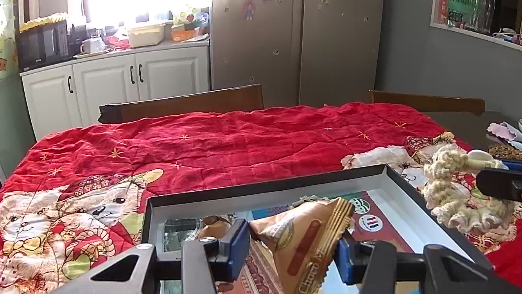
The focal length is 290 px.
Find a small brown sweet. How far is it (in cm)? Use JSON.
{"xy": [302, 237], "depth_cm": 13.4}
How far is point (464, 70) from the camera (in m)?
1.043
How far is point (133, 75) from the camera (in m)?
1.536
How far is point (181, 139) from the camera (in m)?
0.503
